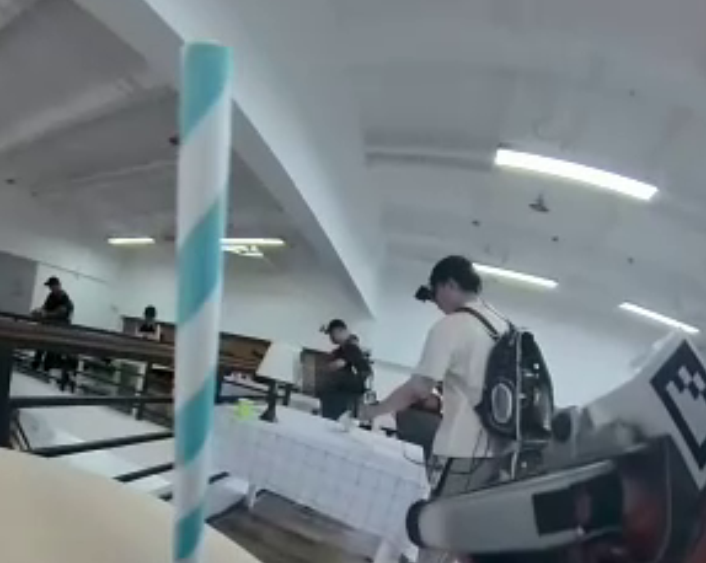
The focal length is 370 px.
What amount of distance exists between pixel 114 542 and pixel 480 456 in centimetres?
161.1

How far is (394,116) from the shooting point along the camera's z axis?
3968 mm

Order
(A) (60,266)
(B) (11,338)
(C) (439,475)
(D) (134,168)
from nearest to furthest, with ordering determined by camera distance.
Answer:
(B) (11,338)
(C) (439,475)
(D) (134,168)
(A) (60,266)

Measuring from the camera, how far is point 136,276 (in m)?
5.888

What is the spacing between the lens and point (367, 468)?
4.084 feet

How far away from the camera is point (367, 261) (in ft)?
17.267

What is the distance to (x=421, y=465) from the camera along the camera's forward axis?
1524 millimetres

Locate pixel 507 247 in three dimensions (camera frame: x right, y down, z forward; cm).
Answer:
(225.7, -55.9, 600.4)

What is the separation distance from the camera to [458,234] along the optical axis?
5.971 metres

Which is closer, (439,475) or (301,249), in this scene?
(439,475)

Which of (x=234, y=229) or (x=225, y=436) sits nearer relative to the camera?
(x=225, y=436)

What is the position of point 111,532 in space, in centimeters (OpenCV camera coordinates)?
(-29.9, 32.6, 34.0)

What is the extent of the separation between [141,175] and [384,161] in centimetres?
335.5

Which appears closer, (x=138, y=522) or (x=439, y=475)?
(x=138, y=522)

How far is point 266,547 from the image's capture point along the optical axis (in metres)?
1.682

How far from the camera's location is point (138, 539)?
351 mm

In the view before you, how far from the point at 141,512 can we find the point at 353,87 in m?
3.840

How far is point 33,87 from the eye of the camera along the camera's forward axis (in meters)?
3.143

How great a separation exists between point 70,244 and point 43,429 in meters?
3.867

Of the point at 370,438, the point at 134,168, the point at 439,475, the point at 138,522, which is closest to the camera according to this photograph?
the point at 138,522

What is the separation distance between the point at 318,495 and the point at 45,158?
6.109m

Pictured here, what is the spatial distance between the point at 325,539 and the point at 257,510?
50.6 centimetres

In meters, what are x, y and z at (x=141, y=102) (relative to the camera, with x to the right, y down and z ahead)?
(-2.038, -2.117, 3.707)
